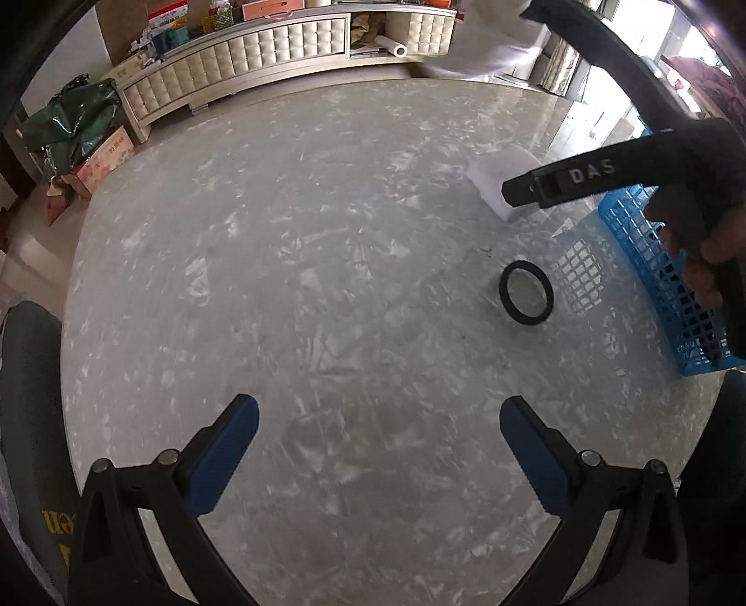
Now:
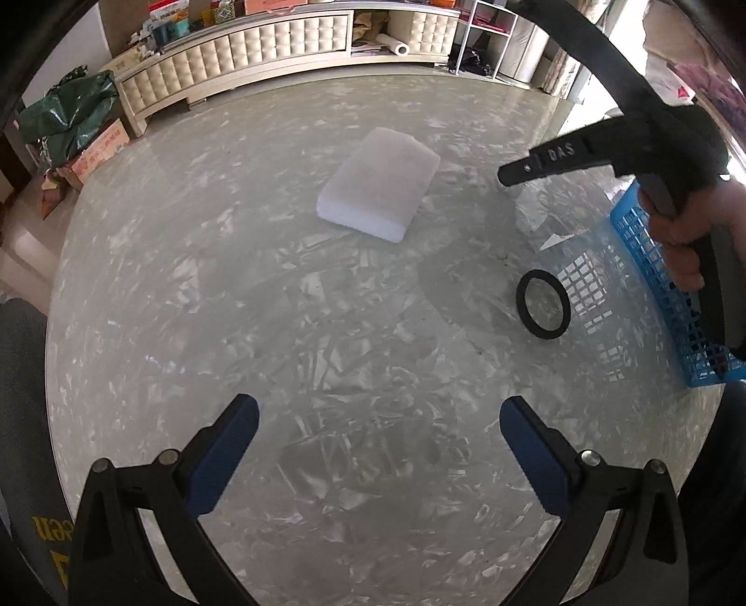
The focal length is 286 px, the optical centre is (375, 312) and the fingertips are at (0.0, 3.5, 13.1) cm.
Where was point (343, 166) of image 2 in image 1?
[340, 169]
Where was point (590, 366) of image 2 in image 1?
[575, 351]
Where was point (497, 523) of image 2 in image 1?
[485, 501]
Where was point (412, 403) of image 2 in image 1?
[401, 383]
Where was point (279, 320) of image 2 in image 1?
[281, 309]
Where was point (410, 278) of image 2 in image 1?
[400, 271]
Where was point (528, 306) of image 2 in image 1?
[511, 295]
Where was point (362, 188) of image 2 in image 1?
[357, 189]
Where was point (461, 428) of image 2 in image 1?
[447, 406]
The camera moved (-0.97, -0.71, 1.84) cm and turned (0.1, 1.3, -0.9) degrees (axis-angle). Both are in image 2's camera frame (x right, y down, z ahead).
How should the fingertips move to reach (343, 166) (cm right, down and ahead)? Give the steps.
Match in image 1: (340, 169)
Lens distortion: too large to triangulate
Depth by eye ≈ 21.3 cm
Right of the camera ≈ -2.7 cm
Down from the camera ≈ -12.0 cm
Offset = (right, down, depth) − fingertips = (-2.7, -12.0, 21.3) − (0.0, 3.5, 13.1) = (-2.7, -15.5, 8.2) cm
Between the fingers? no
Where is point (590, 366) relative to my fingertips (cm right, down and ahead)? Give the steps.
Match in image 1: (575, 351)
Lens distortion: too large to triangulate
Depth by eye ≈ 17.2 cm
Right of the camera ≈ 16.5 cm
Down from the camera ≈ 4.1 cm
Offset = (right, down, depth) − fingertips = (16.5, 4.1, 17.2) − (0.0, 3.5, 13.1) = (16.5, 0.6, 4.1) cm
Between the fingers? no
